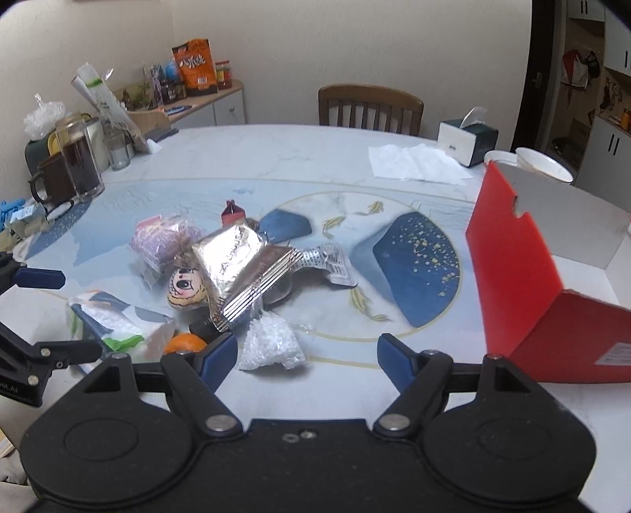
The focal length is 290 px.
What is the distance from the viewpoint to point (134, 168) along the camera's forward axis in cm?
53.5

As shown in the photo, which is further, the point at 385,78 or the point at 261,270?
the point at 385,78

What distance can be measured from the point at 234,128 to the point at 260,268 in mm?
577

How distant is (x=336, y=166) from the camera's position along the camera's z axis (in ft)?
1.56

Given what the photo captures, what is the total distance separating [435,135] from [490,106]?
31.5cm

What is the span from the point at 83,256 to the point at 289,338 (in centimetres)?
33.2

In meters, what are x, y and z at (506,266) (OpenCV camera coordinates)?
(0.170, -0.002, 0.212)

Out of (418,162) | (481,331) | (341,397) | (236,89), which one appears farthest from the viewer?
(236,89)

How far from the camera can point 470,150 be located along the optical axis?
47.4cm

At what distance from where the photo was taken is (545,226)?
0.29m

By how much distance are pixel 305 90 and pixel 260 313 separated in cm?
121.2

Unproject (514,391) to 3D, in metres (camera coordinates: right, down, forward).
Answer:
(0.061, 0.036, 0.066)

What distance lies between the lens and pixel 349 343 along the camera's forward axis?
0.23 metres

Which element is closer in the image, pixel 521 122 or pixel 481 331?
pixel 481 331

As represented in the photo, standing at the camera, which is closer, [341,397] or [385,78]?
[341,397]

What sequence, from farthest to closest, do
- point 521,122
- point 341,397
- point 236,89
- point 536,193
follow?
point 521,122
point 236,89
point 536,193
point 341,397

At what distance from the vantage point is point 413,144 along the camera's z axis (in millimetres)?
575

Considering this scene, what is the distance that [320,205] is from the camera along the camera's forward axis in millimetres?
388

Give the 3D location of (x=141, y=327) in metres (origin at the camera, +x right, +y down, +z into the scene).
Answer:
(-0.125, 0.043, 0.192)

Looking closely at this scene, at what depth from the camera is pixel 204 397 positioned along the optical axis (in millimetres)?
64

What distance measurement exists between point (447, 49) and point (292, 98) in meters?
0.73

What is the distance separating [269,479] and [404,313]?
0.23 m

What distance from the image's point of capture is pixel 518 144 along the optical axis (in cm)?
225.3
